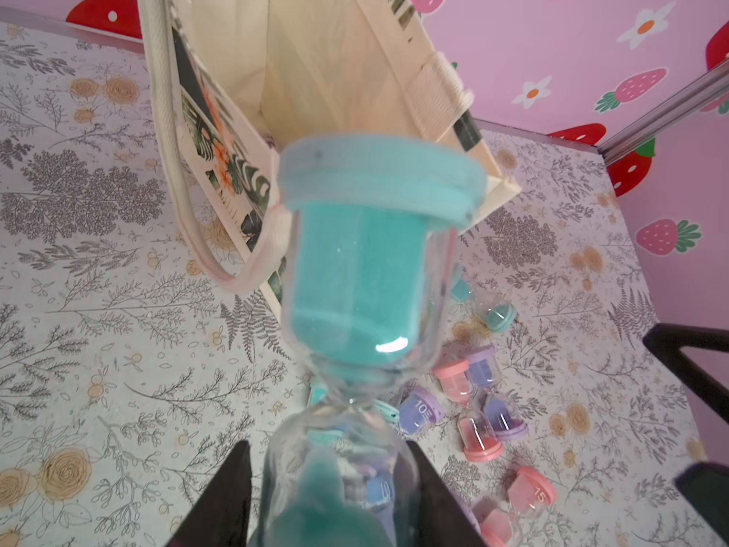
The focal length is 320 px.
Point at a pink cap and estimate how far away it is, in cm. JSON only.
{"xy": [443, 371], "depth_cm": 37.8}
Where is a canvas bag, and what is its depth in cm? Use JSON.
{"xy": [281, 59], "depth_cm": 33.5}
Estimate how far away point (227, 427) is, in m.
0.325
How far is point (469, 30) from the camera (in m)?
0.454
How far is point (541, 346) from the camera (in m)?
0.461
